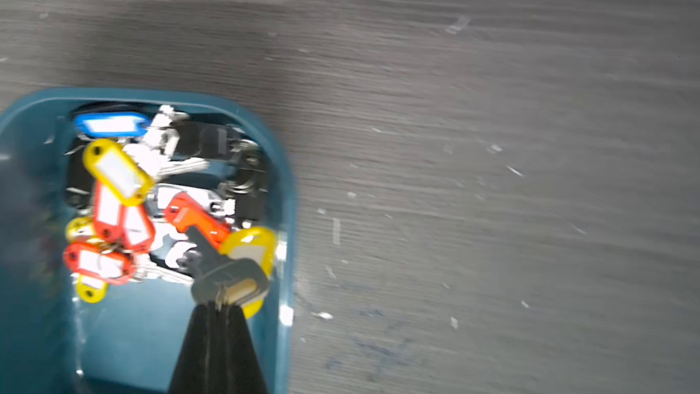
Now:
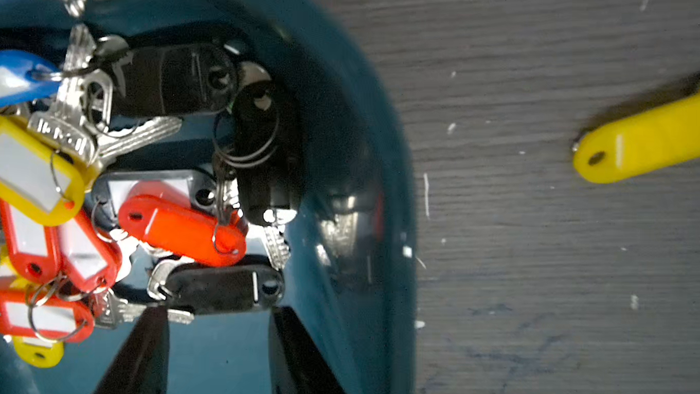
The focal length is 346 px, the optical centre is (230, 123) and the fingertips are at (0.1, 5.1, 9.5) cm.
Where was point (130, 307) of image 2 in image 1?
[155, 268]
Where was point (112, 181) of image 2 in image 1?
[165, 188]
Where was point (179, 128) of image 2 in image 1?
[206, 166]
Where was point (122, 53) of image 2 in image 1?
[185, 121]
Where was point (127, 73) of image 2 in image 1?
[186, 132]
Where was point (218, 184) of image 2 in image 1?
[222, 201]
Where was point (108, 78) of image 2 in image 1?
[177, 133]
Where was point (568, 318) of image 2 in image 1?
[416, 327]
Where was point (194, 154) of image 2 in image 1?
[212, 182]
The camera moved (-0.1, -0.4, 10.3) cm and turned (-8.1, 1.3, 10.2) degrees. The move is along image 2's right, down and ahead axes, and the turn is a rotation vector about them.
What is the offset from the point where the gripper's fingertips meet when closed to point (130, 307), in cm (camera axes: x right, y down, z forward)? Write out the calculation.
In image 1: (155, 268)
Lens distortion: small
Without the rotation = (155, 268) rotated by (8.1, -1.3, -10.2) degrees = (172, 225)
Disparity in y = 225 − 307 = -82 px
Pixels from centre = 225 − 123 = 102 px
Depth = (focal length × move down − pixels from centre × move ahead) / disparity = (346 × (-0.4) − 102 × 10.3) / (-82) = (-138.4 − 1050.6) / (-82) = -1189 / (-82) = 14.5 cm
Right of the camera ≈ -4.1 cm
Down from the camera ≈ 7.2 cm
From the fingertips = (right, down, depth) − fingertips = (-4.1, 7.2, 14.5) − (0.1, 5.1, 9.5) = (-4.2, 2.1, 5.0) cm
Between the fingers? no
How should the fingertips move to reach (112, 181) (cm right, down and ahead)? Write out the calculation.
In image 1: (165, 188)
Lens distortion: small
Without the rotation = (165, 188) rotated by (8.1, -1.3, -10.2) degrees = (166, 150)
Disparity in x = 166 − 112 = 54 px
Pixels from centre = 166 − 230 = -64 px
Depth = (focal length × move right − pixels from centre × move ahead) / disparity = (346 × (-0.1) − (-64) × 10.3) / 54 = (-34.6 − (-659.2)) / 54 = 624.6 / 54 = 11.6 cm
Right of the camera ≈ -3.9 cm
Down from the camera ≈ 1.8 cm
From the fingertips = (right, down, depth) − fingertips = (-3.9, 1.8, 11.6) − (0.1, 5.1, 9.5) = (-4.0, -3.3, 2.1) cm
Between the fingers? no
